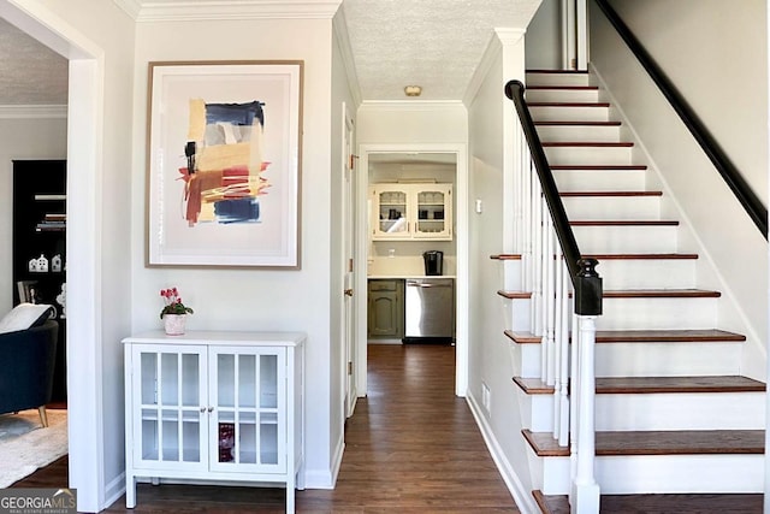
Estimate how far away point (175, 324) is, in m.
2.311
